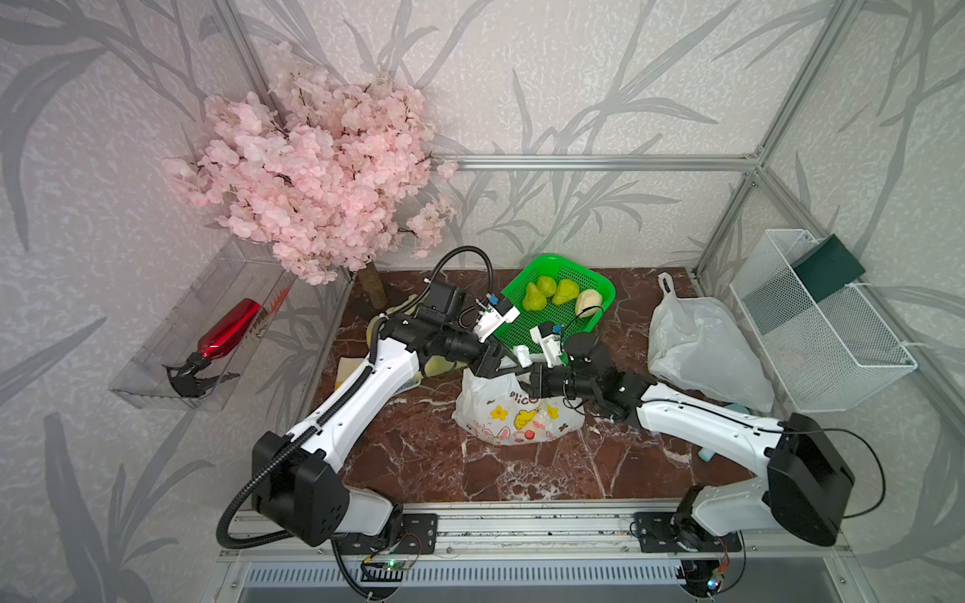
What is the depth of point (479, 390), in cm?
74.9
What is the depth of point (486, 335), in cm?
66.3
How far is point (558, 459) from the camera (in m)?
0.847
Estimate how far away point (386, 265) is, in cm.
125.7
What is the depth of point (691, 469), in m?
0.835
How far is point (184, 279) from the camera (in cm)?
65.5
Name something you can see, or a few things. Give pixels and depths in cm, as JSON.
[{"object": "red black hair brush", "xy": [186, 378], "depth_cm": 59.6}, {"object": "pink cherry blossom tree", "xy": [329, 176], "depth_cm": 73.2}, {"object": "green pear with stem", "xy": [533, 301], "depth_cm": 107.1}]
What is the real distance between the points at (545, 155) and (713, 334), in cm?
65.2
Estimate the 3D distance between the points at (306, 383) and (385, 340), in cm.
64.5
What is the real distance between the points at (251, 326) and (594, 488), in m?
0.753
